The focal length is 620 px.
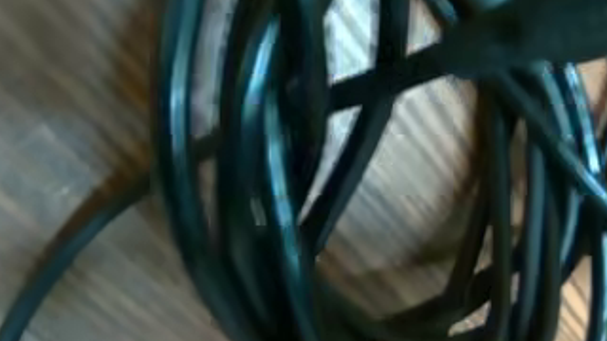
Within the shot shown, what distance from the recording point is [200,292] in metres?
0.11

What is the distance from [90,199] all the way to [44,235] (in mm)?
11

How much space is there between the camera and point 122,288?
0.410ft

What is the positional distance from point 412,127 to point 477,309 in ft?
0.16

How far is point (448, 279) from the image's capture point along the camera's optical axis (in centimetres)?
15.3

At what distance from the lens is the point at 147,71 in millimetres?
118

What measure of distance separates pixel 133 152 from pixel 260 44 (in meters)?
0.04

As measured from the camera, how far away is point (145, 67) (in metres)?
0.12

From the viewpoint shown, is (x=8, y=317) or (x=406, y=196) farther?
(x=406, y=196)

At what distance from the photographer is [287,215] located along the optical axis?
0.331 ft

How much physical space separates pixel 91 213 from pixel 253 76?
4.6 centimetres

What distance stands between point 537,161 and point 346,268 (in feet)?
0.17

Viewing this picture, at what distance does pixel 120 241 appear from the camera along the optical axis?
123 mm

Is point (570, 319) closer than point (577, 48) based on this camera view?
No

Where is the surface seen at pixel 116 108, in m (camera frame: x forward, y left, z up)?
(0.118, 0.035, 0.012)

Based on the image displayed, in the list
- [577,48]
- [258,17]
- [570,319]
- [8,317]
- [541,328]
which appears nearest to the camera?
[577,48]

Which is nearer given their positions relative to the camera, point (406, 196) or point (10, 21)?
point (10, 21)

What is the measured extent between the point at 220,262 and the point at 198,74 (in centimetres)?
3.8

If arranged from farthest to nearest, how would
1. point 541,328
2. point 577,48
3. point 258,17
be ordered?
1. point 541,328
2. point 258,17
3. point 577,48

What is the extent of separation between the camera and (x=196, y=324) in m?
0.13

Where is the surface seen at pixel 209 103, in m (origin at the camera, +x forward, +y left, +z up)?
(0.122, 0.018, 0.013)

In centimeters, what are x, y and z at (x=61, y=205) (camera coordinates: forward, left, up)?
(11.8, 4.5, -0.7)

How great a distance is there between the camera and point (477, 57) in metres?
0.08
